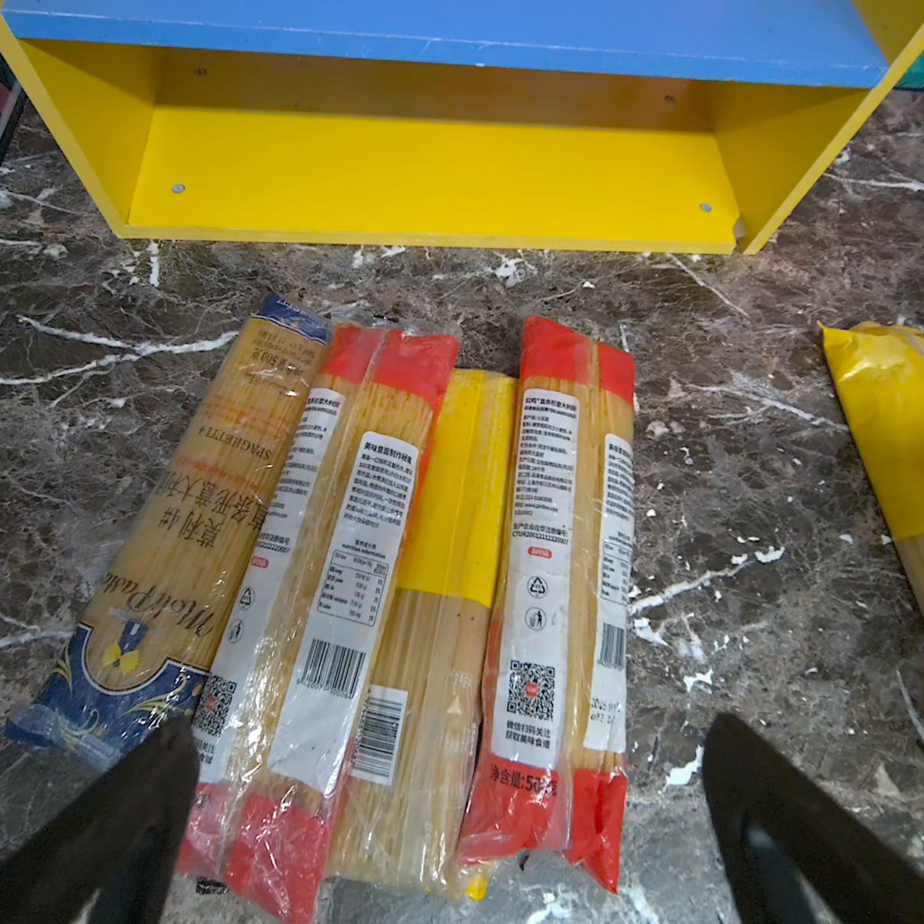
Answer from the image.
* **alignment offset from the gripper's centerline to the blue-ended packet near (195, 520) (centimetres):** 13.6 to the left, 7.1 down
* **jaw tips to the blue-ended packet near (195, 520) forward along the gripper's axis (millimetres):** 171
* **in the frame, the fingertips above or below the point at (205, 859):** above
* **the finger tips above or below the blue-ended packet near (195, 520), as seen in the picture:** below
